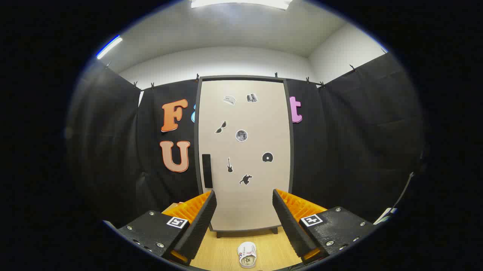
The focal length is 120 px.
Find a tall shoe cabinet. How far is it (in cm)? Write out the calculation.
Location: (243, 150)
Edge pixels: (196, 154), (292, 153)
Apparent size = sqrt((292 - 196)^2 + (154 - 153)^2) = 96 px
Actual size: about 33.0 cm
Depth = focal length * actual size / apparent size = 120 * 33.0 / 96 = 41.2 cm
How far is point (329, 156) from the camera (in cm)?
101.9
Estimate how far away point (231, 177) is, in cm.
39.2
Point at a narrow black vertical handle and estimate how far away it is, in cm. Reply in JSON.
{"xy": [207, 171], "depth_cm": 37.6}
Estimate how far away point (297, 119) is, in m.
1.095
